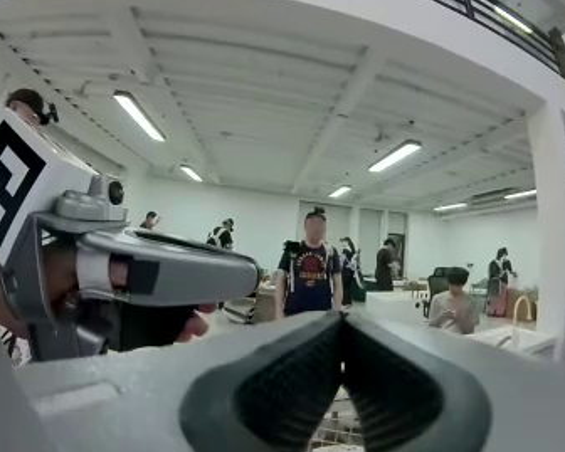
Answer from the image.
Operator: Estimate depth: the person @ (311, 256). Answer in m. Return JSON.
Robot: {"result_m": 2.11}
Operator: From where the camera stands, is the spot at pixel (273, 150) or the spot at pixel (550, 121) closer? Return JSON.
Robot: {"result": "spot at pixel (550, 121)"}
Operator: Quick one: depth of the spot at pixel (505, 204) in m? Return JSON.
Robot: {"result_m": 4.10}
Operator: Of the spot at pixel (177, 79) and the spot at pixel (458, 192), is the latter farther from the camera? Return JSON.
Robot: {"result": true}
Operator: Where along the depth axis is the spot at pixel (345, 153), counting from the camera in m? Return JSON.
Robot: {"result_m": 3.71}
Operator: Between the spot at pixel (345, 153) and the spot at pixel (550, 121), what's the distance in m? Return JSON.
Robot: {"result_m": 2.80}
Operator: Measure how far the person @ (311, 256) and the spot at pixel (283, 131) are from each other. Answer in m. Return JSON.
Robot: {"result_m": 1.90}
